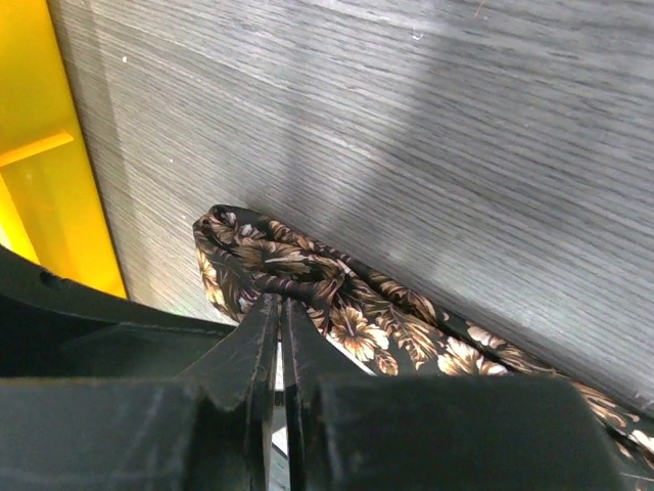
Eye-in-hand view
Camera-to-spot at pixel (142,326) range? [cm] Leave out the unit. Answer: 13.2
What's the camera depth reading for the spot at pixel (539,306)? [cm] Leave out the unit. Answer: 12.1
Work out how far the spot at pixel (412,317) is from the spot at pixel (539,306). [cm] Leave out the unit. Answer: 3.6
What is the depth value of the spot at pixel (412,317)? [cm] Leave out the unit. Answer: 14.1
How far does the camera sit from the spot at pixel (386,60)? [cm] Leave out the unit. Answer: 11.2
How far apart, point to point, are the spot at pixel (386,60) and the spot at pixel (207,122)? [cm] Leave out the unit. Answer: 8.1
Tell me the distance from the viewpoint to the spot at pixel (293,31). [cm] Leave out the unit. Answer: 12.4
